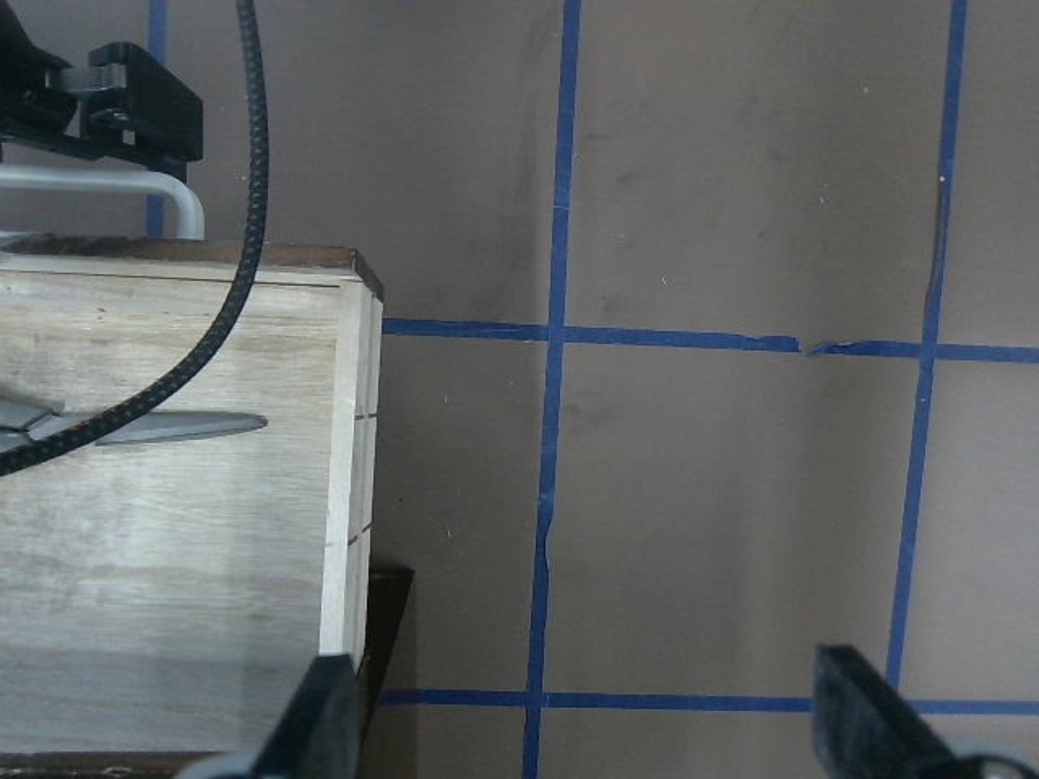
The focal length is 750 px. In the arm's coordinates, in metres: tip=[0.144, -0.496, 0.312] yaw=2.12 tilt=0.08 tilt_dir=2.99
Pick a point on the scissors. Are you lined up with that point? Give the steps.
Scissors: at (26, 422)
Where the gripper would land: (522, 462)
Gap right in the image ≈ -0.227 m
Gap up in the image ≈ 0.041 m
Image right, in the arm's axes = (cos(yaw), sin(yaw)) = (cos(2.12), sin(2.12)) = (-0.522, 0.853)
Image up, in the arm's axes = (-sin(yaw), cos(yaw)) = (-0.853, -0.522)
Move = gap right × image right + gap up × image up = -0.227 × (-0.522, 0.853) + 0.041 × (-0.853, -0.522) = (0.084, -0.215) m
Goal = tip + move = (0.144, -0.496) + (0.084, -0.215) = (0.228, -0.711) m
Distance to move = √(0.084² + (-0.215)²) = 0.231 m
Lined up (within 0.02 m)? 0.231 ≥ 0.02, so no
